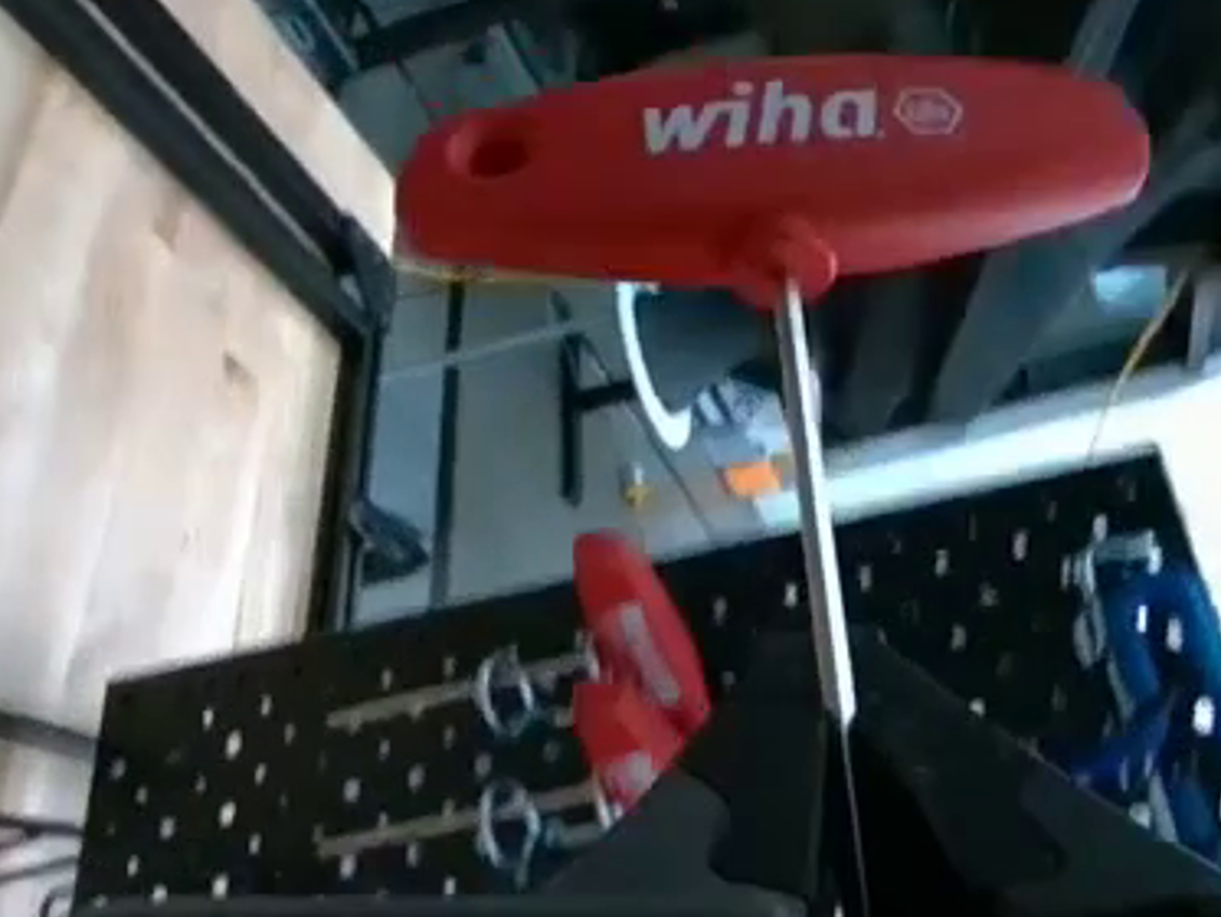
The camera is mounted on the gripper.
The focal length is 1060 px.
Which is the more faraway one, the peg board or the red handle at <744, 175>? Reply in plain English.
It would be the peg board.
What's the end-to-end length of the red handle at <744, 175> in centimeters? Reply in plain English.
Maybe 7.5 cm.
